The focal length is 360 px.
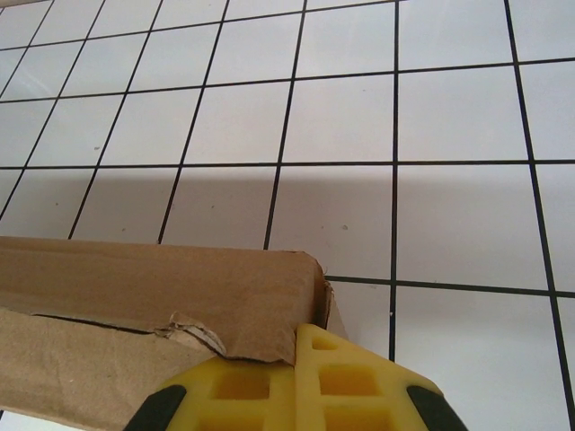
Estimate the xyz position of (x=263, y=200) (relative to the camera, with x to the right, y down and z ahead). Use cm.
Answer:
(-2.0, -1.6, 30.6)

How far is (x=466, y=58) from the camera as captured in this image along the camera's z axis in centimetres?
31.8

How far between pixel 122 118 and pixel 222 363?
38.7cm

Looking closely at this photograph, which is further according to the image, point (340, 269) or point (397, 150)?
point (397, 150)

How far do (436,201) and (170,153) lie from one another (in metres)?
0.251

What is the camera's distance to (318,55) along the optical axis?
361 mm

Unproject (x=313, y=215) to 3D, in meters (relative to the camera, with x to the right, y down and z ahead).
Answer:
(0.021, -0.003, 0.290)

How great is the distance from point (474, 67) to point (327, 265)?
0.725 feet

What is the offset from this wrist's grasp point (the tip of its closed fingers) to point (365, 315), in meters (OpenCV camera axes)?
(0.053, 0.033, 0.156)

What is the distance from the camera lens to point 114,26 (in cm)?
46.7

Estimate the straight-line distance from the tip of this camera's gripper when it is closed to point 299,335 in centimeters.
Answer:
1.0

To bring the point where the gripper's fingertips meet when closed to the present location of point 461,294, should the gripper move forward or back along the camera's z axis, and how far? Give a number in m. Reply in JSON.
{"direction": "forward", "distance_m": 0.148}

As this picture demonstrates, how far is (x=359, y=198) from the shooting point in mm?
286

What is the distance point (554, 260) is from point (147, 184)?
0.339 metres

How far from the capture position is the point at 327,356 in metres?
0.074

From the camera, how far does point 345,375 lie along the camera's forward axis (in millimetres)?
70

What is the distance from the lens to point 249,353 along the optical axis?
0.249 ft

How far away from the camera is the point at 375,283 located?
0.257m

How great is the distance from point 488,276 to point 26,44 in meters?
0.639

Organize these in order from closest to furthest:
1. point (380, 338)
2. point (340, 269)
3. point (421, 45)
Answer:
1. point (380, 338)
2. point (340, 269)
3. point (421, 45)

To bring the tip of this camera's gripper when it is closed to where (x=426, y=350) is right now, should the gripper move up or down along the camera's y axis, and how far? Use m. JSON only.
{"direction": "down", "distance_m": 0.052}

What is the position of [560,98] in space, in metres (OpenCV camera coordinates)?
(0.219, -0.097, 0.281)

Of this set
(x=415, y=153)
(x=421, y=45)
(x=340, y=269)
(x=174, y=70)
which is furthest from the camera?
(x=174, y=70)

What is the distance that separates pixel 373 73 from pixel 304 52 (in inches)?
3.13

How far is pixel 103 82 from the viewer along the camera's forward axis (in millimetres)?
425

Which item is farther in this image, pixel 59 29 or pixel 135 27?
pixel 59 29

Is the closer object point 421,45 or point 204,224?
point 204,224
